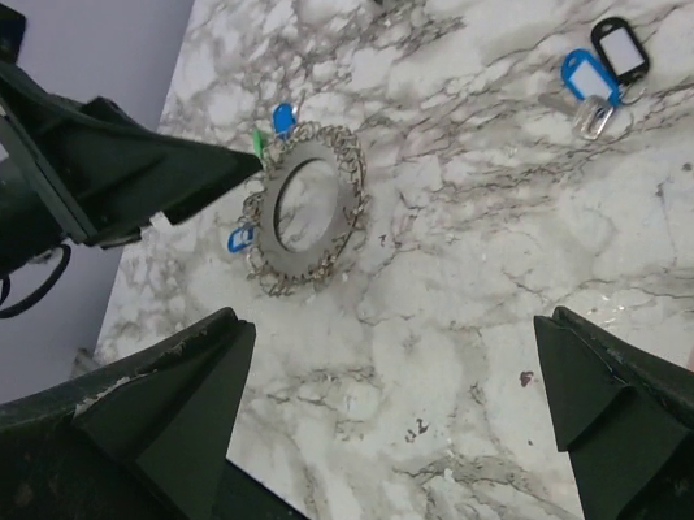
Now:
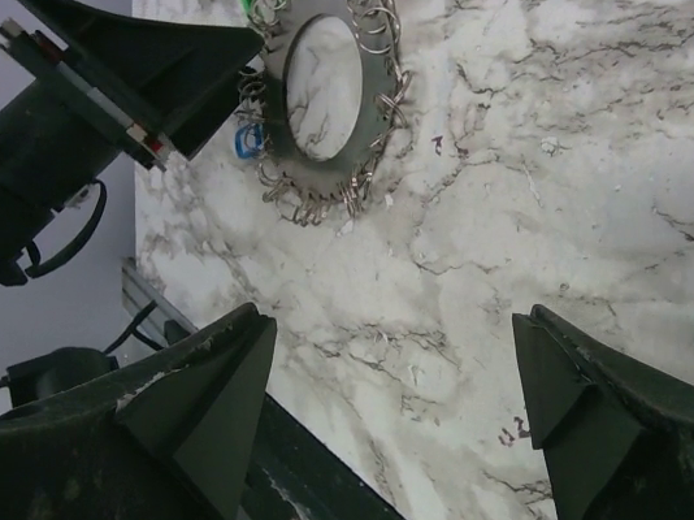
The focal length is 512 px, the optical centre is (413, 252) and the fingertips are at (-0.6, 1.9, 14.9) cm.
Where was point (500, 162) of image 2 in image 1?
[420, 249]
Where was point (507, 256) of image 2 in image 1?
[420, 307]
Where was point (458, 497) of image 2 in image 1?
[371, 496]
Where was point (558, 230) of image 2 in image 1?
[451, 288]
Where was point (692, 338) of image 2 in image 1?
[520, 343]
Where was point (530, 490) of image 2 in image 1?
[424, 473]
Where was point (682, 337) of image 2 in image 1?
[515, 343]
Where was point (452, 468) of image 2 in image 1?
[369, 472]
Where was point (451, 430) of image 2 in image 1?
[371, 441]
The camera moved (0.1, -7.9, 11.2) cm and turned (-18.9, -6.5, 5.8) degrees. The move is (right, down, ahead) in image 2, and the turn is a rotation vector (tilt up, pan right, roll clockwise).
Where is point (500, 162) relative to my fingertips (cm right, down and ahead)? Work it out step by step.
In image 1: (420, 249)
Lens distortion: small
With the camera's turn undone = (420, 249) rotated by (18.9, 6.5, -5.8) degrees = (472, 69)
Shift in y = 69 - 162 = -93 px
Pixels from centre = 69 - 252 = -183 px
Depth = (focal length × move down - pixels from centre × move ahead) / shift = (512 × (-7.9) - (-183) × 11.2) / (-93) = (-4044.8 - (-2049.6)) / (-93) = -1995.2 / (-93) = 21.5 cm
Right of the camera = (x - centre x) × depth / focal length = (500 - 413) × 21.5 / 512 = 3.7 cm
Down from the camera = (y - centre y) × depth / focal length = (162 - 252) × 21.5 / 512 = -3.8 cm
From the fingertips = (right, down, depth) - fingertips = (3.7, -3.8, 21.5) - (-0.6, 1.9, 14.9) = (4.3, -5.7, 6.6) cm
Between the fingers? no
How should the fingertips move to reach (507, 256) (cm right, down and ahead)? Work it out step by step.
In image 1: (420, 307)
Lens distortion: small
With the camera's turn undone = (420, 307) rotated by (18.9, 6.5, -5.8) degrees = (477, 132)
Shift in y = 132 - 256 = -124 px
Pixels from centre = 132 - 252 = -120 px
Depth = (focal length × move down - pixels from centre × move ahead) / shift = (512 × (-7.9) - (-120) × 11.2) / (-124) = (-4044.8 - (-1344)) / (-124) = -2700.8 / (-124) = 21.8 cm
Right of the camera = (x - centre x) × depth / focal length = (507 - 413) × 21.8 / 512 = 4.0 cm
Down from the camera = (y - centre y) × depth / focal length = (256 - 252) × 21.8 / 512 = 0.2 cm
From the fingertips = (right, down, depth) - fingertips = (4.0, 0.2, 21.8) - (-0.6, 1.9, 14.9) = (4.6, -1.7, 6.9) cm
Between the fingers? no
